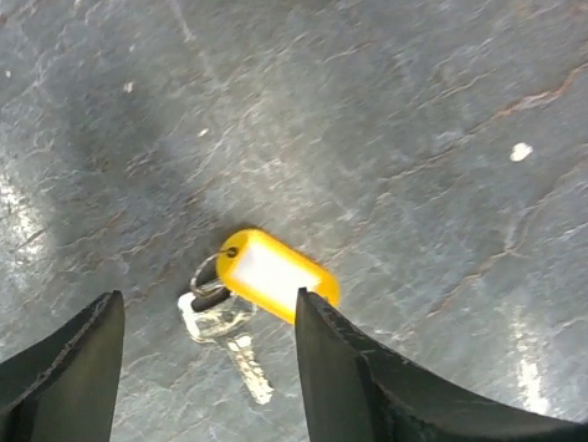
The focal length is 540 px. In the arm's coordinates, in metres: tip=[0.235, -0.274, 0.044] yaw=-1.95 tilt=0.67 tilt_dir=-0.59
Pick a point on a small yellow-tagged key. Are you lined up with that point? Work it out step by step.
Small yellow-tagged key: at (264, 270)
Going straight down, the gripper lands at: (195, 273)
Gap right in the picture ≈ 0.020 m
Gap up in the picture ≈ 0.003 m
Picture right, in the arm's axes = (cos(yaw), sin(yaw)) = (cos(-1.95), sin(-1.95)) = (-0.370, -0.929)
Picture up, in the arm's axes = (-sin(yaw), cos(yaw)) = (0.929, -0.370)
Move = gap right × picture right + gap up × picture up = 0.020 × (-0.370, -0.929) + 0.003 × (0.929, -0.370) = (-0.005, -0.020) m
Goal = tip + move = (0.235, -0.274) + (-0.005, -0.020) = (0.230, -0.294) m
Length of the move = √((-0.005)² + (-0.020)²) = 0.021 m
Lined up (within 0.02 m)? 0.021 ≥ 0.02, so no
